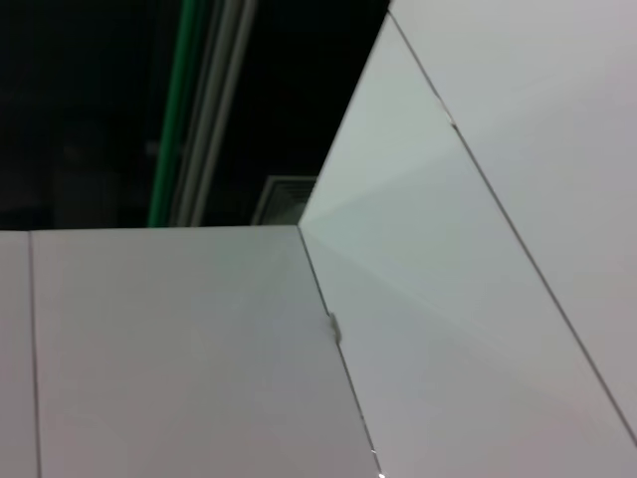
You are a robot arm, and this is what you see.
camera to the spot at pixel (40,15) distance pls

186 cm from the camera.

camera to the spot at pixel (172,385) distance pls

75 cm from the camera.

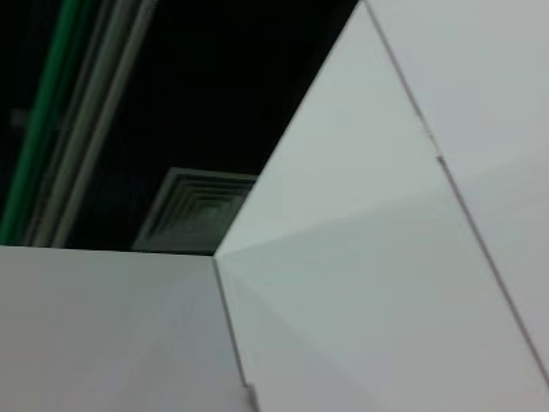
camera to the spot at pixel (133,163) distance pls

279 cm from the camera.

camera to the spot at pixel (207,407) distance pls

88 cm from the camera.

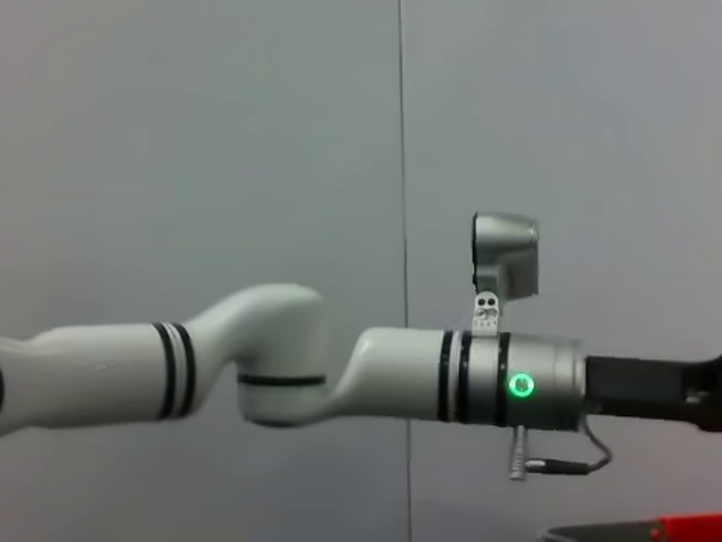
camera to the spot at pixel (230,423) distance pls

74 cm from the camera.

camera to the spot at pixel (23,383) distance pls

47 cm from the camera.

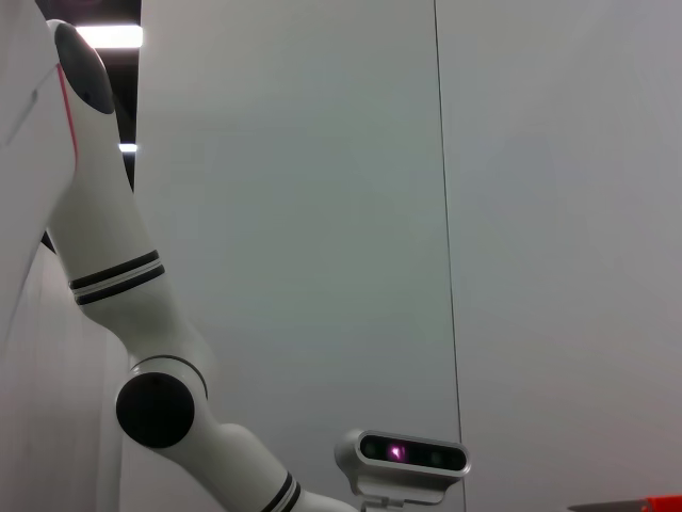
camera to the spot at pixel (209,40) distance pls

87 cm from the camera.

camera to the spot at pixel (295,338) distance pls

77 cm from the camera.

